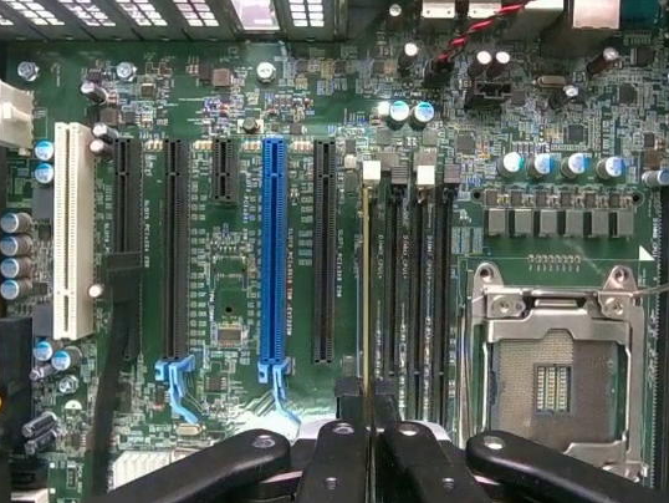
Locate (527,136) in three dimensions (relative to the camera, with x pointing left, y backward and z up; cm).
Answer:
(-8.1, -20.4, 4.8)

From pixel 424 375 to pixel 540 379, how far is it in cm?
4.9

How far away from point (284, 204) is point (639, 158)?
15.0cm

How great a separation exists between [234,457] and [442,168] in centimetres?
14.8

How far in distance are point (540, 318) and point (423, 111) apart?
0.317 feet

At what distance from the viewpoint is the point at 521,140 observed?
0.669 ft

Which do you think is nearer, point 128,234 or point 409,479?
point 409,479

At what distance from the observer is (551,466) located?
0.298 feet

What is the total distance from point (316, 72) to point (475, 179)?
8.0 centimetres

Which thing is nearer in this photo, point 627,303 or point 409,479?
point 409,479

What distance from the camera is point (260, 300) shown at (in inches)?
8.01

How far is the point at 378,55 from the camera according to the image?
0.204 meters

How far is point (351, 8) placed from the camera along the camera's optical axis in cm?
20.1

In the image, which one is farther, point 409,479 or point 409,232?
point 409,232

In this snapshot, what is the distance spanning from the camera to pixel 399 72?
0.204 meters

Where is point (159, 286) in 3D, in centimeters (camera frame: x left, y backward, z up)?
(7.4, -20.7, -1.5)

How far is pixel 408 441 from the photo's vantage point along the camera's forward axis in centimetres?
10.5

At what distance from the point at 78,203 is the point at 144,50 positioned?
7.0cm

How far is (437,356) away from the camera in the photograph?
0.204 metres

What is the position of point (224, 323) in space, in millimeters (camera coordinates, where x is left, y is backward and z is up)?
(47, -208, -30)

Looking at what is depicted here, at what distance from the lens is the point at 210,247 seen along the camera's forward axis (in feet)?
0.679
